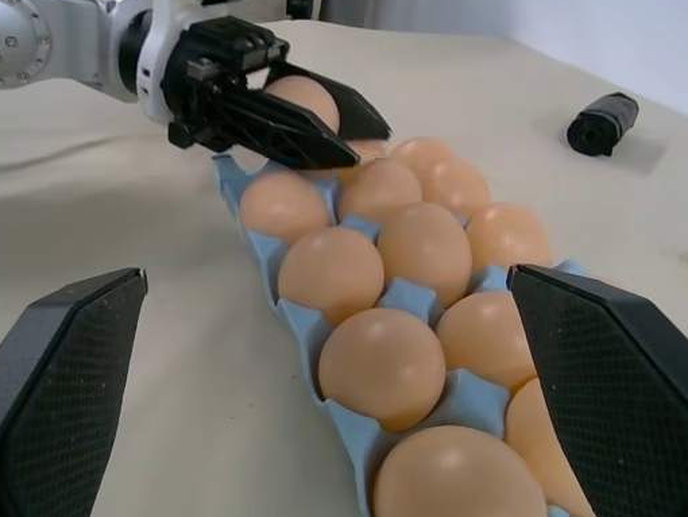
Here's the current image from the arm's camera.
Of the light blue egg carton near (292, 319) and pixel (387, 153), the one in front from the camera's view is the light blue egg carton near (292, 319).
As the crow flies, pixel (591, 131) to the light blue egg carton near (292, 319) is 0.420 m.
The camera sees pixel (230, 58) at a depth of 0.240 m.
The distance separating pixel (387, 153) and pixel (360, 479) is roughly 0.198 m.
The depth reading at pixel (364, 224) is 0.249 m.
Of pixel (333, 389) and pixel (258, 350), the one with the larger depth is pixel (258, 350).
